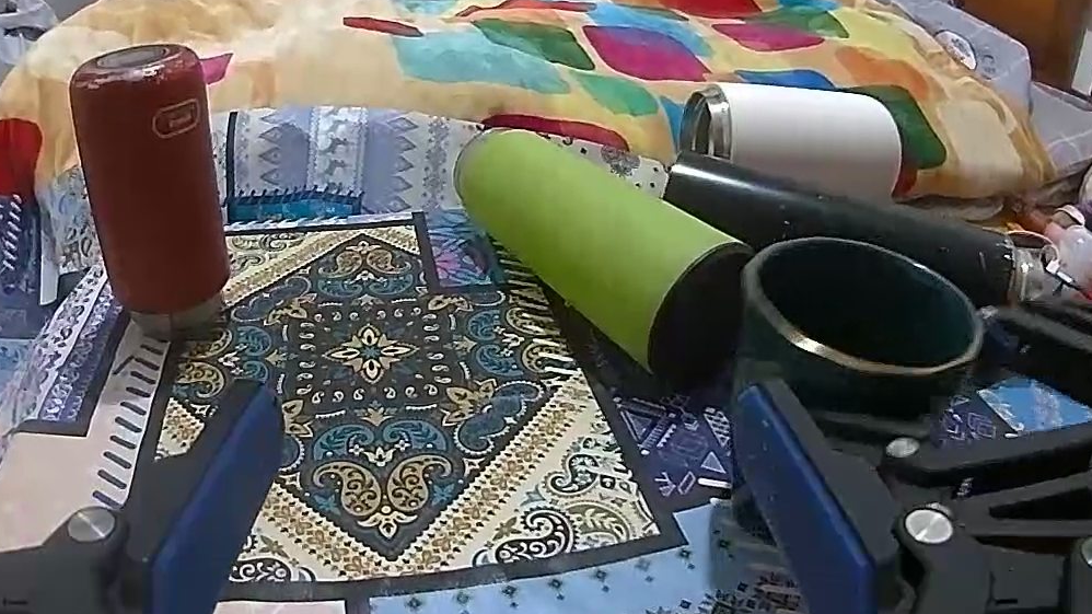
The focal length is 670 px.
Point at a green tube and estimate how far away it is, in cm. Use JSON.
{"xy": [647, 270], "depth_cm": 25.5}
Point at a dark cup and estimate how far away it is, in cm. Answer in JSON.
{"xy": [866, 331], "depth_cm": 20.2}
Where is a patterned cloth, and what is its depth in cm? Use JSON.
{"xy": [604, 58], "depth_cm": 83.8}
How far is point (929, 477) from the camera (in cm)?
11.1
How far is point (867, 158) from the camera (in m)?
0.385
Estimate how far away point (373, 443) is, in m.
0.235
